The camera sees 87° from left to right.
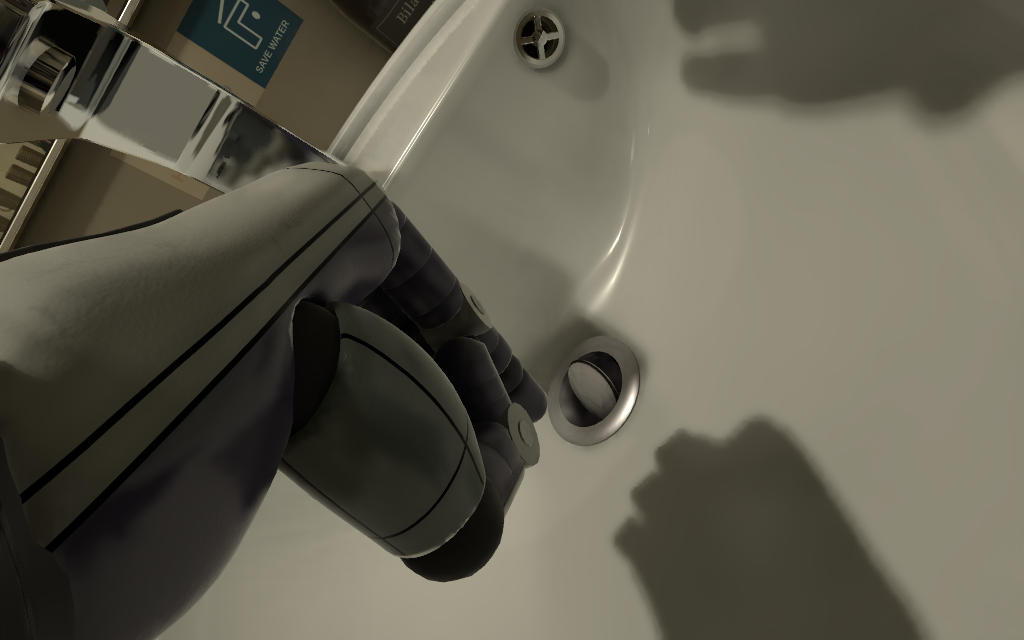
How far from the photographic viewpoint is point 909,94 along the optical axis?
18.8 cm

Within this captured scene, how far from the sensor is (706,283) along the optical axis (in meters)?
0.26

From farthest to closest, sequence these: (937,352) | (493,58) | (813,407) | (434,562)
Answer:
(493,58), (813,407), (937,352), (434,562)

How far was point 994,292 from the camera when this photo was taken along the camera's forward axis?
0.523 feet

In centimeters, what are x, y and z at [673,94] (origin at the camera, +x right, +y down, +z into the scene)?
(8.3, -11.6, 27.9)

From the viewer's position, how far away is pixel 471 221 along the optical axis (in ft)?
0.98

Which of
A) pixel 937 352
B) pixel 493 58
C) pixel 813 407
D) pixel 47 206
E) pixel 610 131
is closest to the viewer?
pixel 937 352

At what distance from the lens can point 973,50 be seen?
167 millimetres

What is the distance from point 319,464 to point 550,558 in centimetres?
21.2

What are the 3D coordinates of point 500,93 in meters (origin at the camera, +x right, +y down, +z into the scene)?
(-0.006, -0.115, 0.276)

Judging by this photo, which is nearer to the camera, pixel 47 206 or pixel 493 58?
pixel 493 58

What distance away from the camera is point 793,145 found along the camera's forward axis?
23.3 cm

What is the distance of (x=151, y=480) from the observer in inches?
2.07

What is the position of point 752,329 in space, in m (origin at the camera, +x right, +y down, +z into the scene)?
(0.104, 0.004, 0.235)

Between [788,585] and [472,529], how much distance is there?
0.456 feet

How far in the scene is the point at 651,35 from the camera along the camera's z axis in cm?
27.3

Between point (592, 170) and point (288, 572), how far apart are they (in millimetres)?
281

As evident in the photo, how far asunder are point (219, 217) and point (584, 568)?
8.86 inches

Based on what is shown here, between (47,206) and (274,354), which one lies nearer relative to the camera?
(274,354)

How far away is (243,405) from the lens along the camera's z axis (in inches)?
2.48

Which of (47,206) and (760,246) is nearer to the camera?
(760,246)

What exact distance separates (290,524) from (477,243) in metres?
0.19

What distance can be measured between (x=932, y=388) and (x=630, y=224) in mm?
170
